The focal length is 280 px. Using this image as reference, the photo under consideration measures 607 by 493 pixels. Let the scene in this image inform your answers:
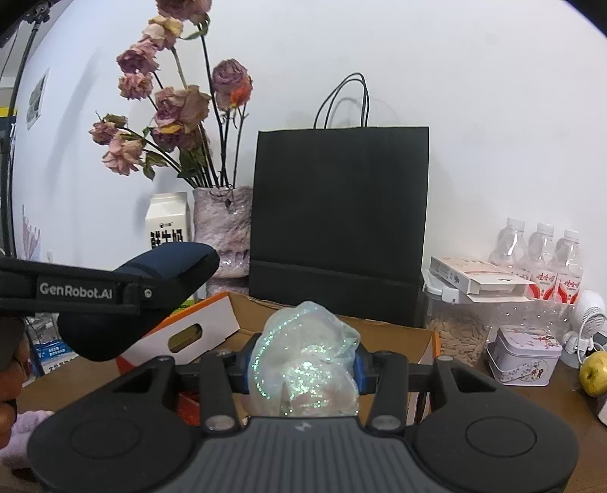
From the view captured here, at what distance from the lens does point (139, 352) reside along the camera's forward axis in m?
0.285

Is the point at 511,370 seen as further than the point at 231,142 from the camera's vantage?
No

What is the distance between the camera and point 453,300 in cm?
32.1

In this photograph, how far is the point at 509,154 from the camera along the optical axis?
0.341 meters

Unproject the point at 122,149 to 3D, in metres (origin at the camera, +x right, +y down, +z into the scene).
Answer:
(-0.279, -0.188, 0.334)

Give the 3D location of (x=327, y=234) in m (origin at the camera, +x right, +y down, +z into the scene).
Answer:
(0.031, -0.051, 0.376)

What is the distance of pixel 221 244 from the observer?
1.390 ft

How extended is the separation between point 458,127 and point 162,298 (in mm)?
469

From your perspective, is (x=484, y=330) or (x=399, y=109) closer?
(x=484, y=330)

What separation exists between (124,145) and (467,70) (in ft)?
1.884

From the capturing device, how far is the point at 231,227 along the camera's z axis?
1.389ft

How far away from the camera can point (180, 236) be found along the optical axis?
1.407 feet

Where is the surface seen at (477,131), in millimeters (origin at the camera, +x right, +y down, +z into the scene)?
(281, -231, 352)

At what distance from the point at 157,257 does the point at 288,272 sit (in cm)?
24.0

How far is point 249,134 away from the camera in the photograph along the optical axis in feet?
1.622

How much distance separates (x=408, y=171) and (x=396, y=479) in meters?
0.331

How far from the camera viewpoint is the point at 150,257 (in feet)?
0.607

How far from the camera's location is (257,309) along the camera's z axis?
0.433 meters

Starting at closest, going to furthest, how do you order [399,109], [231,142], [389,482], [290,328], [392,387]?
[389,482] → [392,387] → [290,328] → [399,109] → [231,142]

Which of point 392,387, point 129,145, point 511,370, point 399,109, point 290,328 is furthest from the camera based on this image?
point 399,109

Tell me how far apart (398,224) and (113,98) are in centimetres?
91.6

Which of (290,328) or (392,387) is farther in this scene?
(290,328)

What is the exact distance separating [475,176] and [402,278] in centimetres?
22.5
